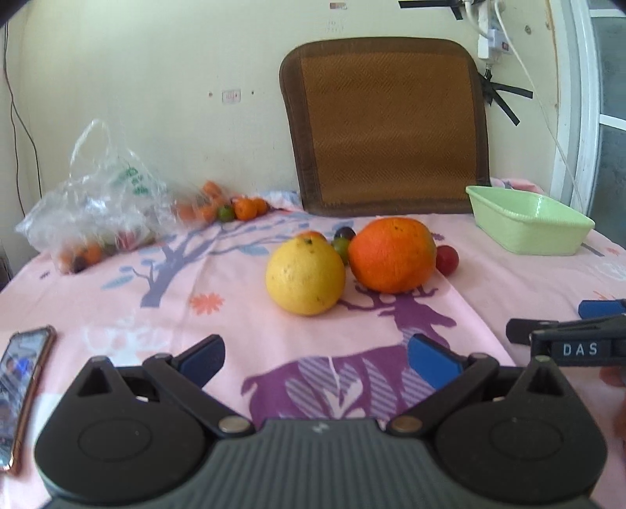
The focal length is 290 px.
am i right that the spot at pixel (134, 351) is further from camera than the spot at pixel (419, 391)
True or false?
true
The spot at pixel (107, 344) — depth?
around 19.6cm
In terms of distance from the camera, by what margin does the spot at pixel (340, 299) exceed the spot at pixel (327, 353)?
around 5.5cm
What distance is there between the spot at pixel (340, 299) and the spot at pixel (396, 186)?
around 34.9cm
How far is the spot at pixel (396, 186) from where the picture was taken?
around 51.9cm
I want to know how far the spot at pixel (419, 391) is from the spot at pixel (474, 301).
around 11.5cm
What is the distance between the camera and the spot at pixel (474, 301)?
around 23.4cm
